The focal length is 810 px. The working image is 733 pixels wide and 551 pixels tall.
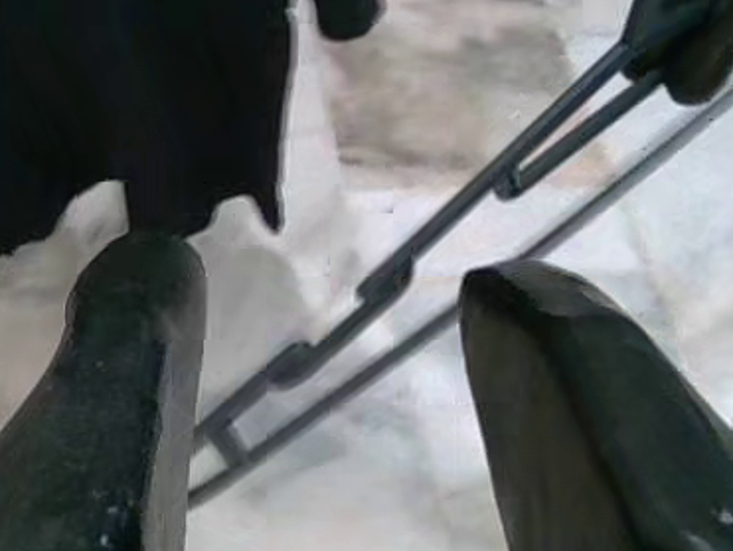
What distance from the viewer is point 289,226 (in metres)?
0.952

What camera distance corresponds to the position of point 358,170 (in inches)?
38.59

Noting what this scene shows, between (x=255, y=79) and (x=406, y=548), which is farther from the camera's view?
(x=406, y=548)

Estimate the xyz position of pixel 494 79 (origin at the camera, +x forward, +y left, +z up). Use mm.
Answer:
(1029, -159, 247)

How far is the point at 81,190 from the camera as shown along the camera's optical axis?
0.780 meters

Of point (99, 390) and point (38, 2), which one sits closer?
point (99, 390)

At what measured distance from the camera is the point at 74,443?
5.9cm

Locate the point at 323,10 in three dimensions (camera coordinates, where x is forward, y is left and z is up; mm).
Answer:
(538, 30, 180)

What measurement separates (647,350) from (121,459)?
47 millimetres

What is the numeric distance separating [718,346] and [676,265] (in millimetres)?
97

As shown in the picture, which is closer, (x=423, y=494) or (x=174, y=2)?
(x=174, y=2)

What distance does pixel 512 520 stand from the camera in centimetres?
9.0

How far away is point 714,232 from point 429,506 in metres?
0.446

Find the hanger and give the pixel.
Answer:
[502,166]

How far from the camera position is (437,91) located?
1025 mm

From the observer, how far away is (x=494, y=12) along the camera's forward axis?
107.5cm

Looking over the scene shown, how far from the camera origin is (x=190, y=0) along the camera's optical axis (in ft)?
1.749

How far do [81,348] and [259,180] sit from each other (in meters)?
0.689
